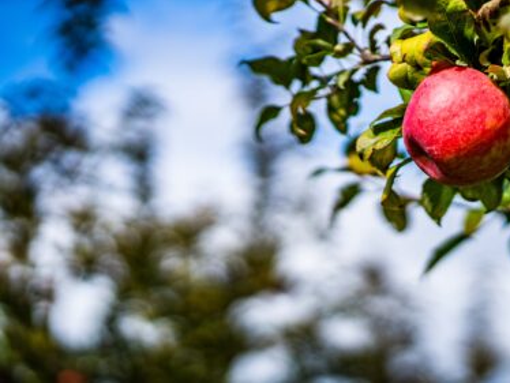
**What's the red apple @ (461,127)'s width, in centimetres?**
Looks like 7.7 cm.

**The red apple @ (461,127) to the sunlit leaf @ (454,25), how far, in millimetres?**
Looks like 72 mm.

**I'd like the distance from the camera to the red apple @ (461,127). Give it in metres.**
0.824 m or so.

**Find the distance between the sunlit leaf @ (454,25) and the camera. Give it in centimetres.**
About 80.4 cm.

